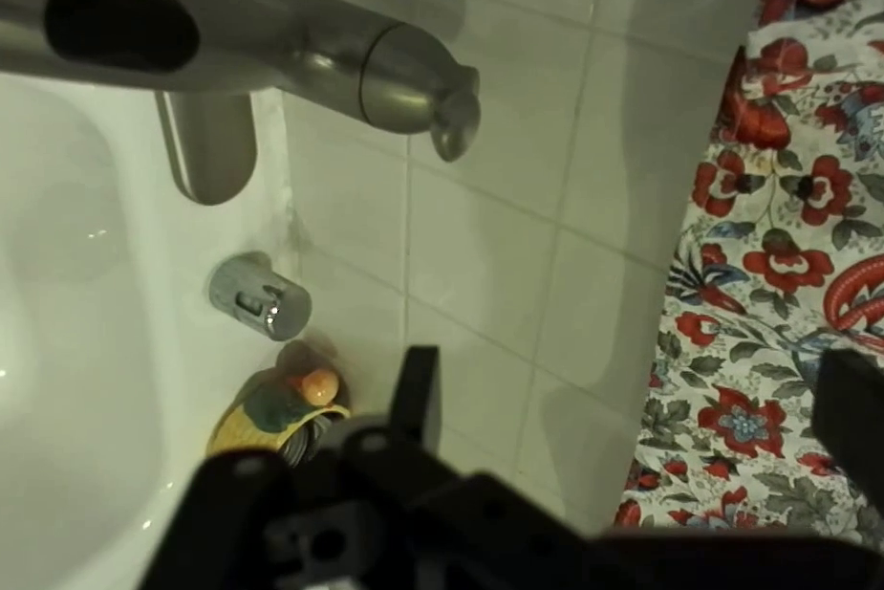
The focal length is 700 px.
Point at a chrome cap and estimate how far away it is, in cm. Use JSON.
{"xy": [259, 297], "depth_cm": 48.1}
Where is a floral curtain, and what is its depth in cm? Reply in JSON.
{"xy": [784, 268], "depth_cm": 25.2}
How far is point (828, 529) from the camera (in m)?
0.34
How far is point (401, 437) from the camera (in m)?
0.12
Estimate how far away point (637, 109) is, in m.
0.34
